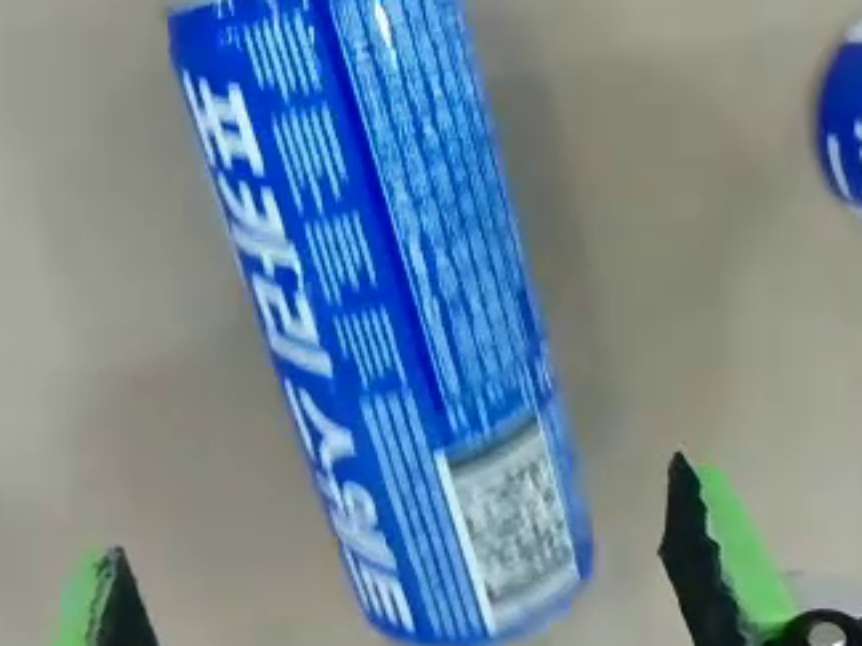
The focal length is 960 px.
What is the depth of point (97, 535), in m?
0.225
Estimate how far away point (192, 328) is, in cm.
21.1
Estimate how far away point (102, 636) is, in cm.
11.1
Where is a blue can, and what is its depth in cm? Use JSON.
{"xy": [323, 59], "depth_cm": 14.7}
